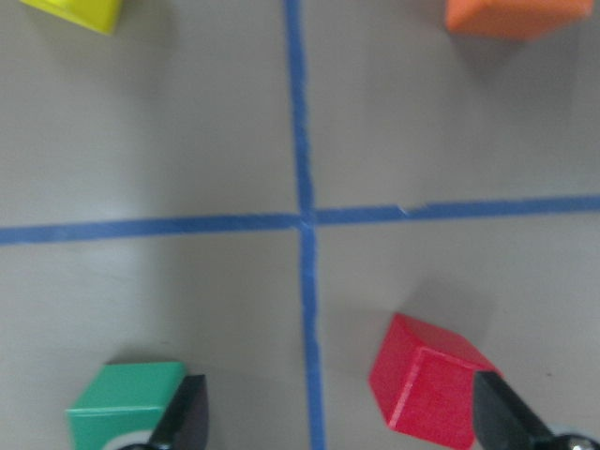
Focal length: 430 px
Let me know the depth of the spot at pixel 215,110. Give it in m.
approximately 0.237 m

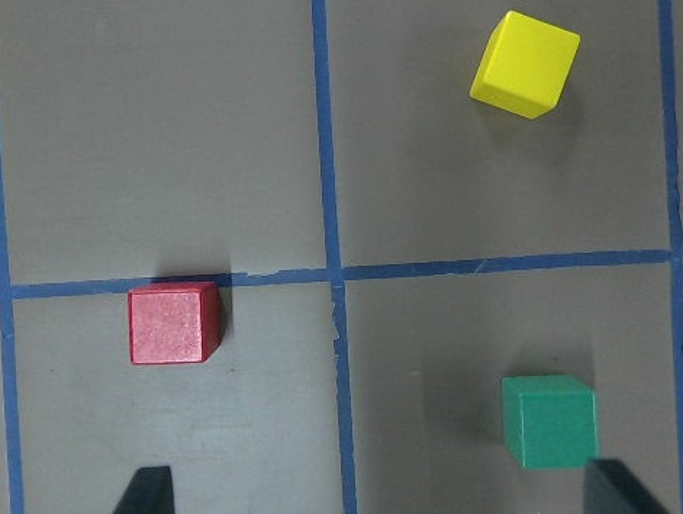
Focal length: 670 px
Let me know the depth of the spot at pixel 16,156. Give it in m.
approximately 0.475 m

